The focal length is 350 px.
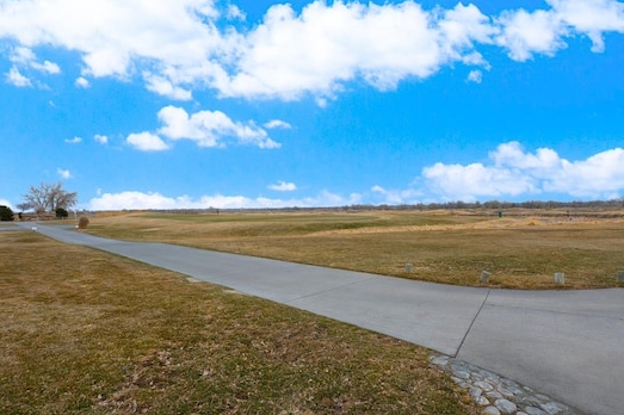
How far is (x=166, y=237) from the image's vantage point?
2912 cm

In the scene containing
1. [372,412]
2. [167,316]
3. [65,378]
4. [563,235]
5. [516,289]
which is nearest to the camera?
[372,412]

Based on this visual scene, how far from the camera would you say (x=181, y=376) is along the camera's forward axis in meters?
4.17

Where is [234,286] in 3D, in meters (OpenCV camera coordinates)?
(-2.07, 2.15, 9.42)

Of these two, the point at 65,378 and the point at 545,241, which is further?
the point at 545,241

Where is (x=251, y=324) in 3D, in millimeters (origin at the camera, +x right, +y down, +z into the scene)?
(-1041, 2036, 6024)

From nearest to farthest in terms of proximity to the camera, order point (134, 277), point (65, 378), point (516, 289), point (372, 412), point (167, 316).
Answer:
point (372, 412), point (65, 378), point (167, 316), point (516, 289), point (134, 277)

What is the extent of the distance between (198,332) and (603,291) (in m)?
9.05

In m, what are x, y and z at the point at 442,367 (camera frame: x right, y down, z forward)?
(1.64, 2.03, 4.32)

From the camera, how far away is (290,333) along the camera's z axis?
5616mm

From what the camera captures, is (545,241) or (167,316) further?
(545,241)

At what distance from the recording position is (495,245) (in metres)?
17.4

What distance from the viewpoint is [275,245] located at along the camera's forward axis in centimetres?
2019

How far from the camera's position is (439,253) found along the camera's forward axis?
14.7m

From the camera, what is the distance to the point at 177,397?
3.70 m

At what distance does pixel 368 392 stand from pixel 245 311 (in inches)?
143

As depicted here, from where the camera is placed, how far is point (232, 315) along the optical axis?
658cm

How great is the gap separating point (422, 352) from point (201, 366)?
2.97 metres

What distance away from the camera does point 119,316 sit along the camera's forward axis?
6.72 m

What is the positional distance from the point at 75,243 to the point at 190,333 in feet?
72.7

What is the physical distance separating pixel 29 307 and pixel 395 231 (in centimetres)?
2745

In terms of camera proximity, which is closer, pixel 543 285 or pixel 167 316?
pixel 167 316

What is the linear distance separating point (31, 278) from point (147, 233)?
24855 mm
